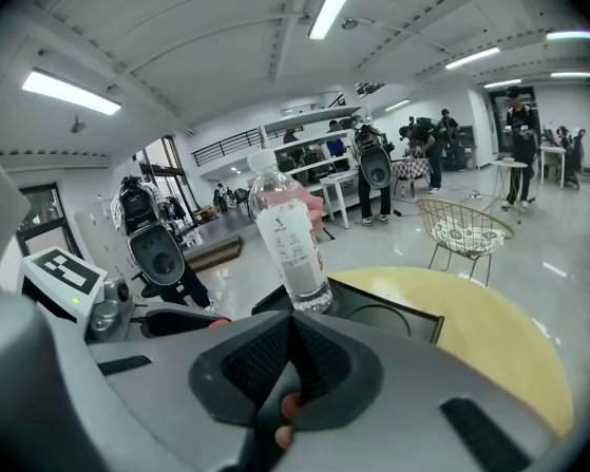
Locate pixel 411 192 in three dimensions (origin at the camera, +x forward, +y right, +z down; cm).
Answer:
(277.0, 234.1, -86.3)

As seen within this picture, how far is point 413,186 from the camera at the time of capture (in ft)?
8.144

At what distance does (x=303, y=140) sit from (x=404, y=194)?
2.179 m

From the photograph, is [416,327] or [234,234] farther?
[234,234]

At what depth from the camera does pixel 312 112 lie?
87.00 inches

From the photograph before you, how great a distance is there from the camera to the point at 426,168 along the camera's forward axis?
2.333m

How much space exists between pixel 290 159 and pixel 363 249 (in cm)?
176.9

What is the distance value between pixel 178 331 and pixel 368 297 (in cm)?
24.9

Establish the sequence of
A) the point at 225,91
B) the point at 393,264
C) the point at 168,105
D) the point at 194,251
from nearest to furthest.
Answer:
the point at 393,264 < the point at 168,105 < the point at 225,91 < the point at 194,251

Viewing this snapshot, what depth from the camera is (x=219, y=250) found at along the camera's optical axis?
283.7 cm

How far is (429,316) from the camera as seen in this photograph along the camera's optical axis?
0.152 metres

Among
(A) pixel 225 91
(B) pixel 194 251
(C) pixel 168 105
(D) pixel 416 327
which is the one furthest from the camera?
(B) pixel 194 251

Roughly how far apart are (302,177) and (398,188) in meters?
2.160

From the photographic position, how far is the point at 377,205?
272.0cm

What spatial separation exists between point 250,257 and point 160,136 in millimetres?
3057

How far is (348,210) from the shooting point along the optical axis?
116.03 inches

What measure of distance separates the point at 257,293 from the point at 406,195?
10.222ft

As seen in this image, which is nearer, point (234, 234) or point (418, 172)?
point (418, 172)

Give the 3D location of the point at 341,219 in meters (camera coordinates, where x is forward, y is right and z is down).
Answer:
(2.703, 0.805, -0.292)

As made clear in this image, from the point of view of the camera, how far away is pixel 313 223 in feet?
6.405

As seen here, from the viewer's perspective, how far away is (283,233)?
0.549 ft

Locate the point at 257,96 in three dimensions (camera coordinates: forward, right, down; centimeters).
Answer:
(248.9, -72.7, -274.5)

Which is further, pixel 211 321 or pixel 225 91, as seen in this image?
pixel 225 91
